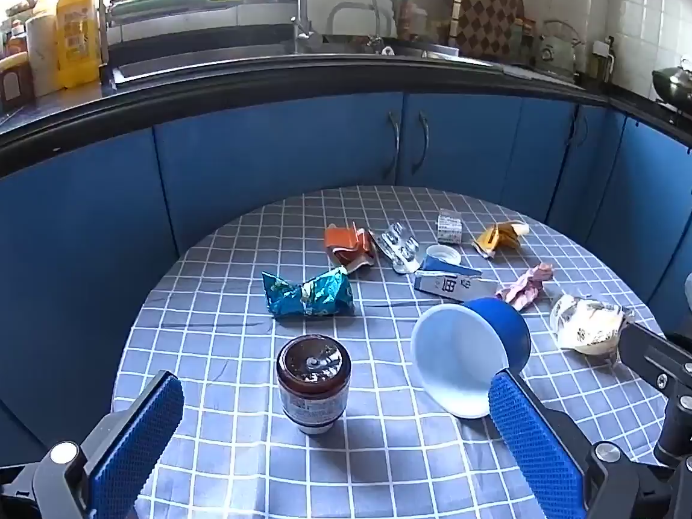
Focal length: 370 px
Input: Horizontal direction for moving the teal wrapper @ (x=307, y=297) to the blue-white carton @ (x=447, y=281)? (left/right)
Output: right
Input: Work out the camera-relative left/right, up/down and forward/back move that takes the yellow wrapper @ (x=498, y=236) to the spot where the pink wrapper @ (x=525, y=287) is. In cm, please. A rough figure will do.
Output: right by 1, then down by 6, then back by 4
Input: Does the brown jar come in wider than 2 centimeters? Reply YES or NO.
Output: YES
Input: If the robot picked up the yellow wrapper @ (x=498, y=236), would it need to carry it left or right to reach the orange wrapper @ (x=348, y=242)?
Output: left
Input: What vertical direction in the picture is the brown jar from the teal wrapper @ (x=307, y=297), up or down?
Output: down
